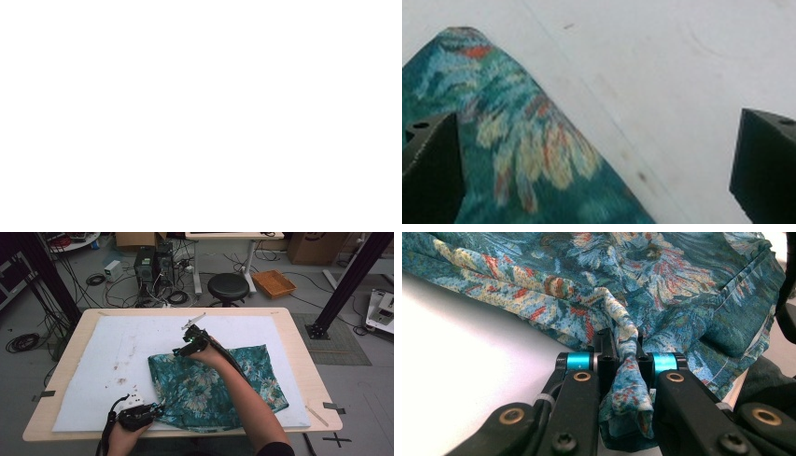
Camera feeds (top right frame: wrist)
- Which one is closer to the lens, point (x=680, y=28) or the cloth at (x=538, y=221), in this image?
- the cloth at (x=538, y=221)
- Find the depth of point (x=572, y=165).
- 17 centimeters
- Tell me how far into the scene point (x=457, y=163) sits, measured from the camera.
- 10 centimeters
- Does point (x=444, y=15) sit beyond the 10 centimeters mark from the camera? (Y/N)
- Y
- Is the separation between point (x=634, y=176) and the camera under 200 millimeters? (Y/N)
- Y
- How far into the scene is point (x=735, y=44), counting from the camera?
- 21 centimeters
